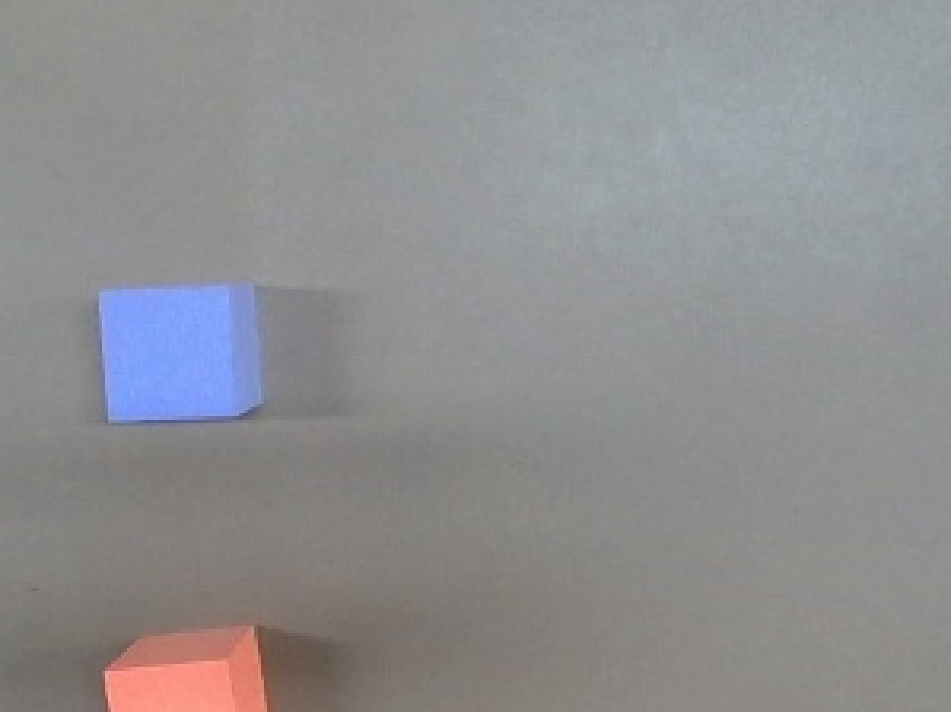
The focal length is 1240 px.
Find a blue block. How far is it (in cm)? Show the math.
Pixel: (182, 360)
Edge pixels: (177, 288), (185, 419)
Span in pixels = √((185 - 177)² + (419 - 288)²) = 131 px
Physical span ≈ 5.9 cm
Distance = focal length × physical span / span in pixels = 1240 × 5.9 / 131 = 55.8 cm
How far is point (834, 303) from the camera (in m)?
0.602
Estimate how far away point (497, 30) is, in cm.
58.6
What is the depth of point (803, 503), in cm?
62.2
